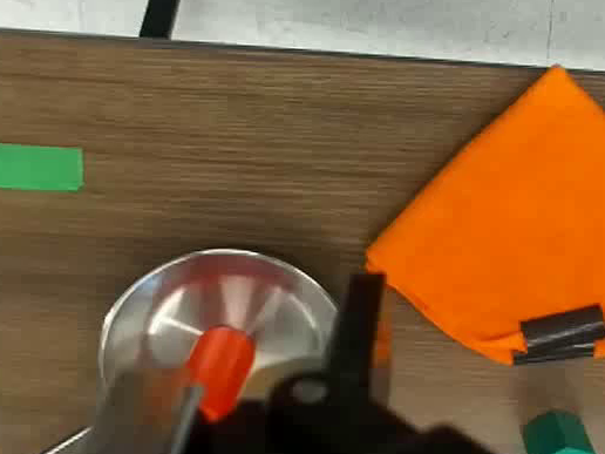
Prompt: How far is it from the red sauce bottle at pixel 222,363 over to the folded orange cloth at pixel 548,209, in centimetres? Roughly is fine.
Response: about 19 cm

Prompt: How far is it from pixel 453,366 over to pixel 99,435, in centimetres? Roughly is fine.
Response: about 41 cm

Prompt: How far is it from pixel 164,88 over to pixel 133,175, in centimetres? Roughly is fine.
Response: about 5 cm

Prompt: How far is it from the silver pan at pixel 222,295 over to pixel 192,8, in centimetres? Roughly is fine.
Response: about 69 cm

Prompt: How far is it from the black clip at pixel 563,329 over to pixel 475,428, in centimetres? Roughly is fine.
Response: about 10 cm

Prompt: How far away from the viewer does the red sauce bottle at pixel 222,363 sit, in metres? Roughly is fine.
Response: about 0.47 m

